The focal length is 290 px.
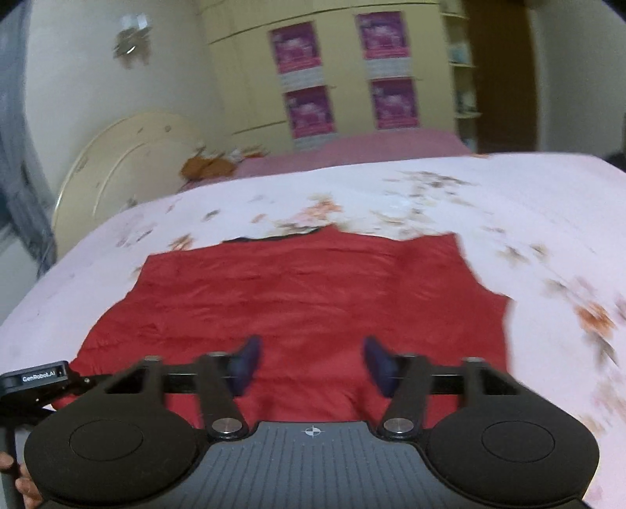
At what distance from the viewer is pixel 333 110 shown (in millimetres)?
2316

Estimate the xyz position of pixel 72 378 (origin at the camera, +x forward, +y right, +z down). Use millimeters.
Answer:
(179, -213, 94)

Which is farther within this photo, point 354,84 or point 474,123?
point 474,123

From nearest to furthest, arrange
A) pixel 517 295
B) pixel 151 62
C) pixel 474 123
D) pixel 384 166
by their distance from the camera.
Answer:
pixel 517 295
pixel 384 166
pixel 151 62
pixel 474 123

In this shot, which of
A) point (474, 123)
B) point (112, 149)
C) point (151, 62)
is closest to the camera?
point (112, 149)

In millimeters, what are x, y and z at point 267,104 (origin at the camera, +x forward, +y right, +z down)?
(2351, -419, -1529)

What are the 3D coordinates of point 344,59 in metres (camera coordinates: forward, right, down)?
(2.003, 0.269, -1.807)

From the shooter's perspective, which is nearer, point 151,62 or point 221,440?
point 221,440

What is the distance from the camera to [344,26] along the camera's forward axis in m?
1.79

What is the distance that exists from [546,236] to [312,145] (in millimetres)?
2478

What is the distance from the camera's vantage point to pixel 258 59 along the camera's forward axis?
207.3 centimetres

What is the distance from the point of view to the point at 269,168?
1936 millimetres

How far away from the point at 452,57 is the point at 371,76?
0.94m

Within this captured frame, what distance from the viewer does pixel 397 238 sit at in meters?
0.43

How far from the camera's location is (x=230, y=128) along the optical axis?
98.95 inches

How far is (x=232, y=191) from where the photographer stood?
2.498 feet

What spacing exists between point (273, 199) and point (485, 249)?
0.46 m

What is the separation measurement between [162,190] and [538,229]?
1.90 meters

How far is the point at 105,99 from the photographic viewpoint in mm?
1145

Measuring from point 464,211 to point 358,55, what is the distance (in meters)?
2.29

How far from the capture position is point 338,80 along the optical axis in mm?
2135

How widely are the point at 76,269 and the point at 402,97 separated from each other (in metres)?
2.58

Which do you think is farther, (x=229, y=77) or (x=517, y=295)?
(x=229, y=77)
